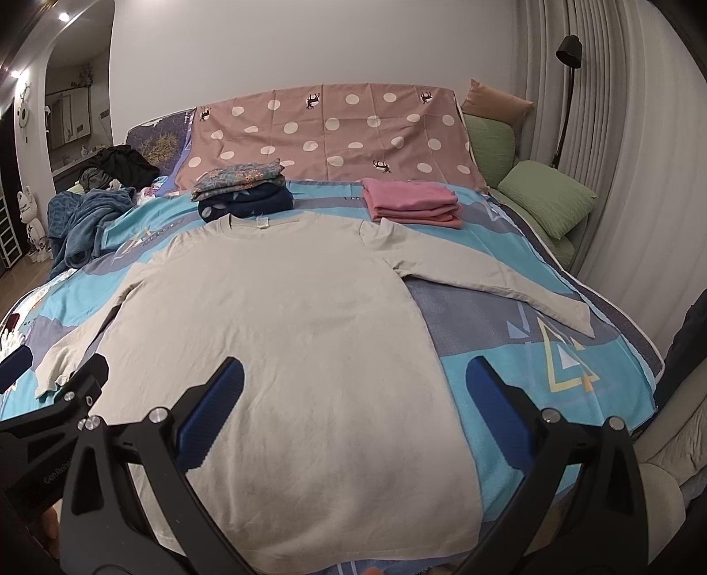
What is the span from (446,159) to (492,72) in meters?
0.84

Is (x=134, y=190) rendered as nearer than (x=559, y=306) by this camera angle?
No

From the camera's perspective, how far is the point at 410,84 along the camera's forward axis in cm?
121.1

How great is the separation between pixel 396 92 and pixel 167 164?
1.28m

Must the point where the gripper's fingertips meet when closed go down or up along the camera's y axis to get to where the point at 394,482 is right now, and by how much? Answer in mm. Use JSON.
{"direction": "down", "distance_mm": 122}

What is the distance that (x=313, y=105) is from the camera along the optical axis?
1.16 m

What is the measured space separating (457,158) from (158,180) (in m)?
1.48

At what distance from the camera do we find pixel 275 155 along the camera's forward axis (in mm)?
1075

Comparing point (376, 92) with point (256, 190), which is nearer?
point (256, 190)

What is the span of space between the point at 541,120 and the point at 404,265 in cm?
148.3

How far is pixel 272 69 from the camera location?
3.627 ft

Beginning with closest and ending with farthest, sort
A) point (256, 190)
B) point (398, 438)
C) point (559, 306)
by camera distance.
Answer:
point (398, 438), point (559, 306), point (256, 190)

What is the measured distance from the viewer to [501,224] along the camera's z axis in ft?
2.29

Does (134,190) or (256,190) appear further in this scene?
(134,190)

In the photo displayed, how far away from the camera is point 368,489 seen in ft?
0.54

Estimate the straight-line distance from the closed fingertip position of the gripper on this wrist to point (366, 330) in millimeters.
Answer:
174

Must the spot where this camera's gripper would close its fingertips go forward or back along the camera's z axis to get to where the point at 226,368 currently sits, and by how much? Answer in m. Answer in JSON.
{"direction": "back", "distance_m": 0.034}

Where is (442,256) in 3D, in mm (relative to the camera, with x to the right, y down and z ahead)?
(149, -41, 439)

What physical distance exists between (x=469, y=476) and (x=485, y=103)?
1637mm

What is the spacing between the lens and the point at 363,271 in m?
0.39

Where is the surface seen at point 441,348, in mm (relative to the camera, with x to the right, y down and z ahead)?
(97, 75, 284)

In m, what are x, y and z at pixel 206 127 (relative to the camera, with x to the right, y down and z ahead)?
(-0.774, -0.809, 1.116)

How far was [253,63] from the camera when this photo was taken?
1.07 meters

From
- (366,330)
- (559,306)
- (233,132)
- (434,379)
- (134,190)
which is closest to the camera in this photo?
(434,379)

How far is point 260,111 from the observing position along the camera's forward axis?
1141mm

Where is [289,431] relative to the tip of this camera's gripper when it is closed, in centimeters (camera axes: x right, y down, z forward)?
(-5.5, 9.2, 7.4)

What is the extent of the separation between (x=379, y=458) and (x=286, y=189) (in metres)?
0.55
